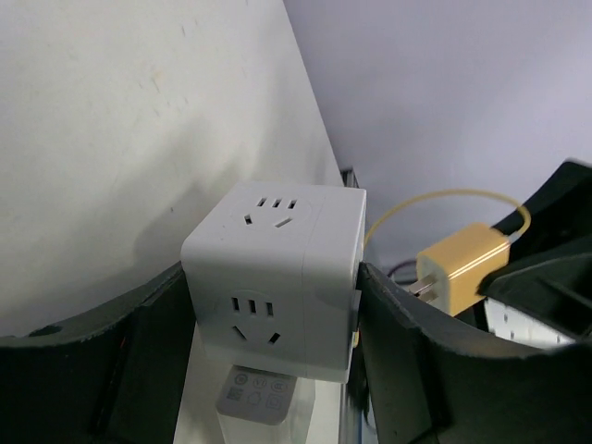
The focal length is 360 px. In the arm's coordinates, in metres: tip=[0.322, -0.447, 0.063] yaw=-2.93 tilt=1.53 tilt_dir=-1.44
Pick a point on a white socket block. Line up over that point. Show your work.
White socket block: at (272, 259)
Spot straight below the gripper: (184, 284)
Gap right in the image ~ -0.033 m (measured in the arm's xy plane; from this camera angle, the point appears right of the landing spot)
Gap up in the image ~ -0.015 m (measured in the arm's xy plane; from this camera angle, the point appears above the landing spot)
Image right, in the arm's axes = (cos(yaw), sin(yaw)) = (cos(-2.93), sin(-2.93)) = (-0.978, -0.210)
Image up, in the arm's axes = (-sin(yaw), cos(yaw)) = (0.210, -0.978)
Move = gap right * image right + gap up * image up = -0.033 * (-0.978, -0.210) + (-0.015) * (0.210, -0.978) = (0.029, 0.022) m
New position = tip + move = (0.322, -0.447) + (0.029, 0.022) = (0.351, -0.425) m
Distance to move = sqrt(0.029**2 + 0.022**2) = 0.036 m
Lined up before the move (within 0.02 m)? 0.036 >= 0.02, so no
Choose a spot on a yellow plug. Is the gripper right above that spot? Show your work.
Yellow plug: at (453, 267)
Spot straight below the gripper: (184, 284)
Gap right in the image ~ 0.071 m
Gap up in the image ~ 0.022 m
Image right, in the arm's axes = (cos(yaw), sin(yaw)) = (cos(-2.93), sin(-2.93)) = (-0.978, -0.210)
Image up, in the arm's axes = (-sin(yaw), cos(yaw)) = (0.210, -0.978)
Move = gap right * image right + gap up * image up = 0.071 * (-0.978, -0.210) + 0.022 * (0.210, -0.978) = (-0.065, -0.036) m
New position = tip + move = (0.322, -0.447) + (-0.065, -0.036) = (0.257, -0.483) m
Distance to move = sqrt((-0.065)**2 + (-0.036)**2) = 0.074 m
Lined up (within 0.02 m)? 0.074 >= 0.02, so no
